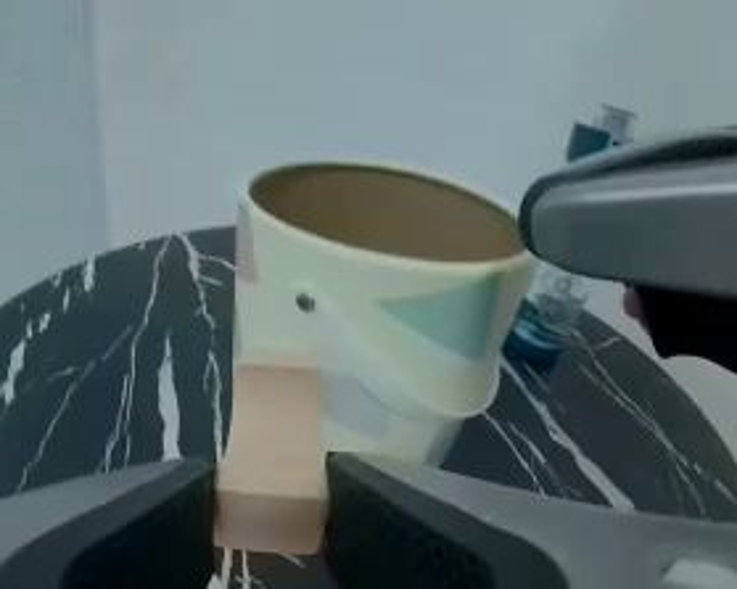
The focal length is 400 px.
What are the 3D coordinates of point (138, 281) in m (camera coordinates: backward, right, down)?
(-0.426, -0.273, -0.012)

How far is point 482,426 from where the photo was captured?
0.352 meters

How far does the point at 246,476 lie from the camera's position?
103mm

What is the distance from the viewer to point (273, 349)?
0.201 m

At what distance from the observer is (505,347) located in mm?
456

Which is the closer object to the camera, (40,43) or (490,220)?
(490,220)

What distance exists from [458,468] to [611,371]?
26.0cm

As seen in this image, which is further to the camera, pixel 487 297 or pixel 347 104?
pixel 347 104

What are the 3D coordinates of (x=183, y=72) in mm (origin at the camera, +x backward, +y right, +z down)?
(-844, -452, -568)

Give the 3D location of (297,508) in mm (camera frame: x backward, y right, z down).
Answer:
(-102, -17, 59)

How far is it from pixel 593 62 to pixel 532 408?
510mm

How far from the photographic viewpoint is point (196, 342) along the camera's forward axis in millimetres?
365

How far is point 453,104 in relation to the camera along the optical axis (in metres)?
0.660

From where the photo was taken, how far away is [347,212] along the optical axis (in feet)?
1.051

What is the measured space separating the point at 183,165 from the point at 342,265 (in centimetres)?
100.2

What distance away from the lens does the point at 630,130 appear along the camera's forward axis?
1.060ft

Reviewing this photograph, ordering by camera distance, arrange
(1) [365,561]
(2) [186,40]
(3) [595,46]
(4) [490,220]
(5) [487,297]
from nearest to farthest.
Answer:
(1) [365,561]
(5) [487,297]
(4) [490,220]
(3) [595,46]
(2) [186,40]

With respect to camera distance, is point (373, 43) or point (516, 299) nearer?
point (516, 299)

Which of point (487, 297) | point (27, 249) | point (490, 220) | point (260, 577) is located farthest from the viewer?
point (27, 249)

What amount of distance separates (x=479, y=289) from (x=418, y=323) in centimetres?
3.0

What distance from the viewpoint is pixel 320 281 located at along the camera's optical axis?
172 millimetres

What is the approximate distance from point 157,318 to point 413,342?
1.016ft

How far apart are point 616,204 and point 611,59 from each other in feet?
1.999
